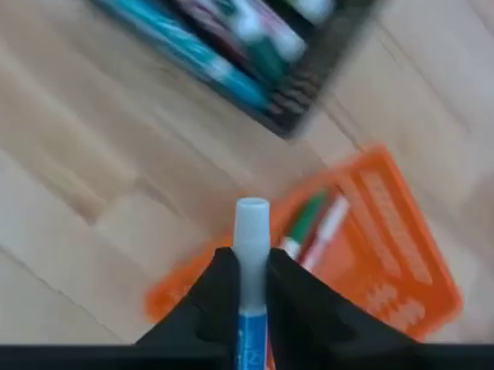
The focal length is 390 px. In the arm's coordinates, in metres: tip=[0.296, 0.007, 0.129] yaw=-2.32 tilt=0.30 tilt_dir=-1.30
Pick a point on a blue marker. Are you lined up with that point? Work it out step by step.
Blue marker: pixel (248, 260)
Going straight down, the gripper lands at: (193, 200)
Error right in the picture ≈ -0.004 m
Error up in the picture ≈ 0.003 m
Picture right, in the arm's axes = (cos(yaw), sin(yaw)) = (cos(-2.32), sin(-2.32)) = (-0.681, -0.732)
Picture up, in the arm's axes = (-sin(yaw), cos(yaw)) = (0.732, -0.681)
Move = error right × picture right + error up × picture up = -0.004 × (-0.681, -0.732) + 0.003 × (0.732, -0.681) = (0.005, 0.001) m
Goal = tip + move = (0.296, 0.007) + (0.005, 0.001) = (0.301, 0.008) m
Length of the move = √(0.005² + 0.001²) = 0.005 m
Lined up (within 0.02 m)? 0.005 < 0.02, so yes
